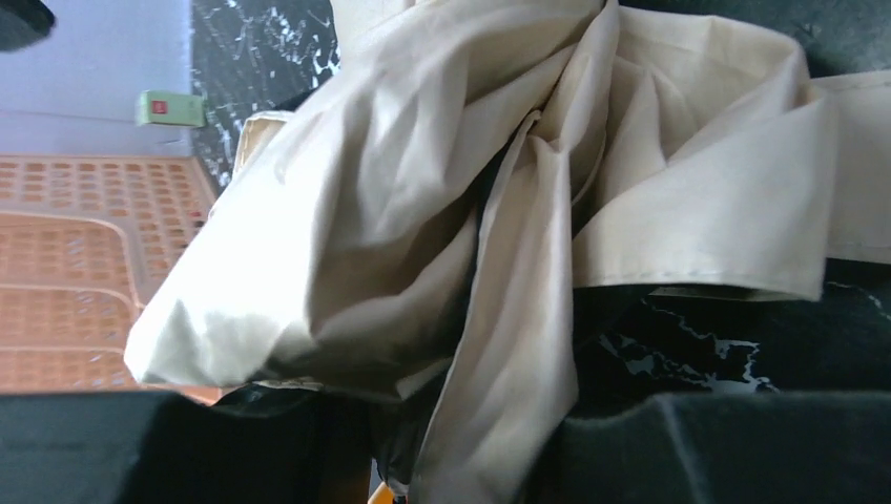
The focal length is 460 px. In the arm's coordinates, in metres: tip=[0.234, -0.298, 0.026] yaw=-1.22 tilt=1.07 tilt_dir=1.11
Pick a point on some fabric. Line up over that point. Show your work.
Fabric: pixel (660, 116)
Going straight down, the gripper lands at: (458, 303)
Error right in the picture ≈ 0.066 m
Error up in the picture ≈ 0.057 m
Picture right, in the arm's axes = (cos(yaw), sin(yaw)) = (cos(-1.22), sin(-1.22)) = (0.344, -0.939)
Picture up, in the arm's axes = (-sin(yaw), cos(yaw)) = (0.939, 0.344)
Move = error right × picture right + error up × picture up = 0.066 × (0.344, -0.939) + 0.057 × (0.939, 0.344) = (0.076, -0.042) m
Target = tip + move = (0.234, -0.298) + (0.076, -0.042) = (0.310, -0.340) m
Length of the move = √(0.076² + (-0.042)²) = 0.087 m
Already lined up (within 0.02 m)? 0.087 ≥ 0.02, so no
